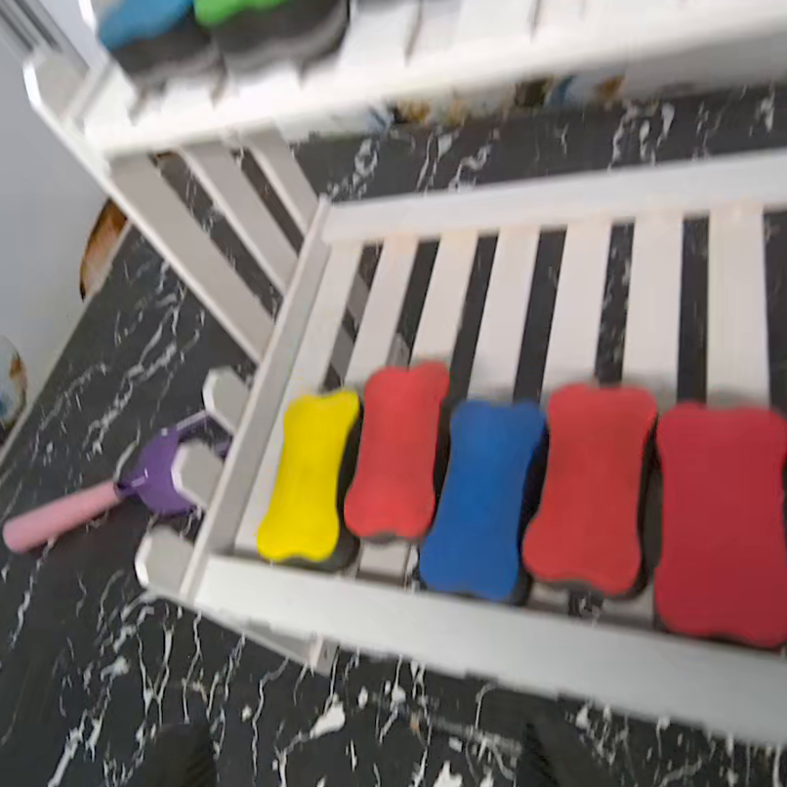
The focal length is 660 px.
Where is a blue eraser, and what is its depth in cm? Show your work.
Pixel: (497, 434)
Edge pixels: (468, 594), (495, 404)
Size in the image = sqrt((495 - 468)^2 + (594 - 404)^2) = 192 px
Actual size: about 6.6 cm
Depth = focal length * actual size / size in the image = 660 * 6.6 / 192 = 22.7 cm
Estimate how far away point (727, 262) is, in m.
0.266
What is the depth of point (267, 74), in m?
0.189
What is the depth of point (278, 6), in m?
0.167
